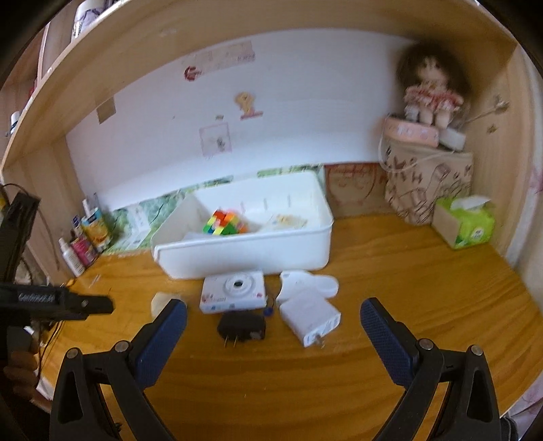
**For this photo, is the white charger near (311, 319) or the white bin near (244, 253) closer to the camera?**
The white charger.

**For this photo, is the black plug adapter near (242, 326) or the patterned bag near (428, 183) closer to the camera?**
The black plug adapter.

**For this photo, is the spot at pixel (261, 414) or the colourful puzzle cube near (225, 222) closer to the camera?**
The spot at pixel (261, 414).

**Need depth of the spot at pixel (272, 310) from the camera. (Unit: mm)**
277 millimetres.

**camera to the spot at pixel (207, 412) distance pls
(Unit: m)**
0.166 metres.

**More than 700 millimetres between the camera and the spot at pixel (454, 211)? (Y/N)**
N.

